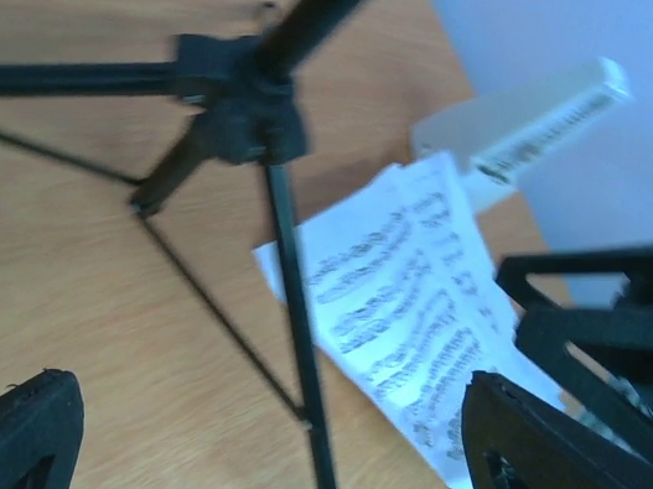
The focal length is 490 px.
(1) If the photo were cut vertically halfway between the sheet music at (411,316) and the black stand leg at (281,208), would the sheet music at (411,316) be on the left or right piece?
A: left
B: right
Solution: B
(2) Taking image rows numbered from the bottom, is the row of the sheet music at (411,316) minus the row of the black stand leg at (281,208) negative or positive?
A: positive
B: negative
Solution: B
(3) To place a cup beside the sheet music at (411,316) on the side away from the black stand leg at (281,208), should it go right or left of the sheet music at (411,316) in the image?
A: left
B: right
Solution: B
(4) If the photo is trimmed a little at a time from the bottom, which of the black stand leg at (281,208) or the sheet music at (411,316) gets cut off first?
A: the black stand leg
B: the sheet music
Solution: B
